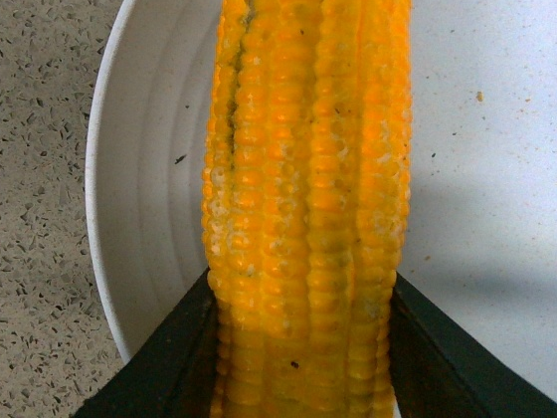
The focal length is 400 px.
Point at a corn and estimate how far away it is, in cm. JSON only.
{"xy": [305, 174], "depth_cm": 7.5}
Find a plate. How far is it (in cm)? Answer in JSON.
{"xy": [488, 253], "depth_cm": 11.8}
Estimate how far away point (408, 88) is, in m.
0.083
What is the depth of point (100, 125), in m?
0.089
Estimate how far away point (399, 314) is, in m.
0.082
